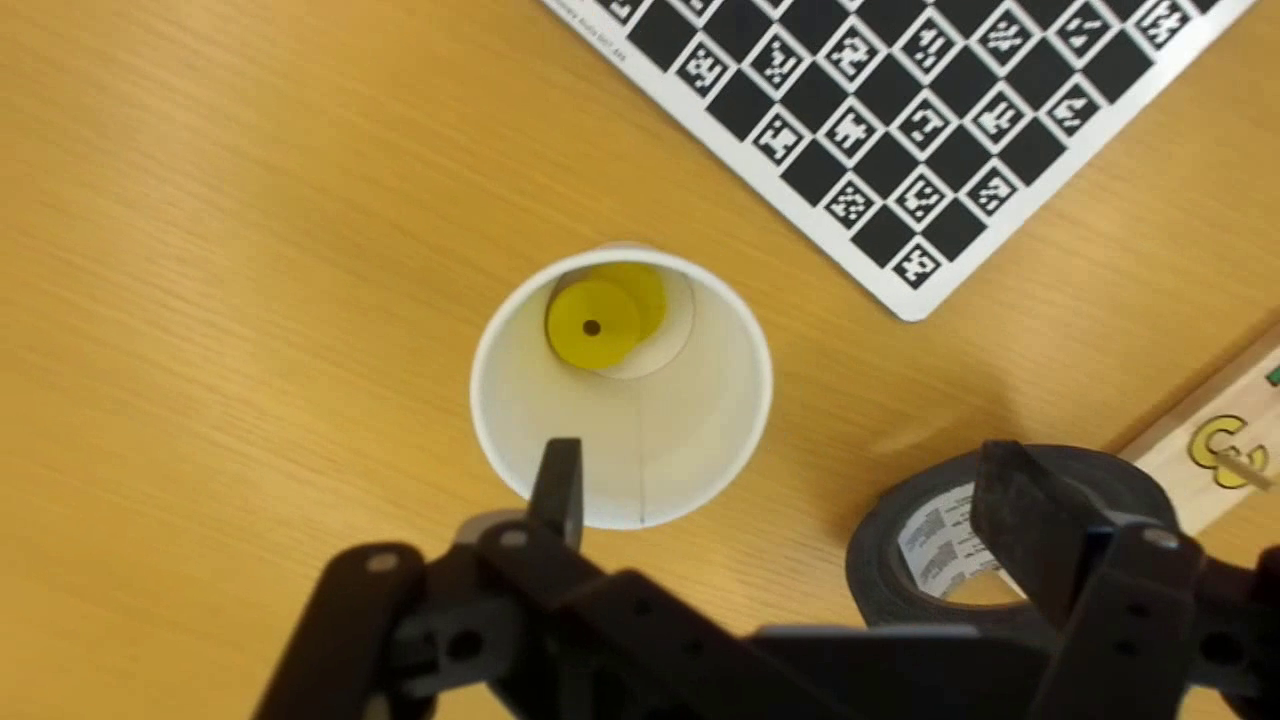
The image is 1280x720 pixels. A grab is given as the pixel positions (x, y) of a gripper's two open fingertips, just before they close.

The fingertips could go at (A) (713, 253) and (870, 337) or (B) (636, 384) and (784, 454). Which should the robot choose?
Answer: B

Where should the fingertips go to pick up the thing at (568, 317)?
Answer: [[663, 354], [777, 463]]

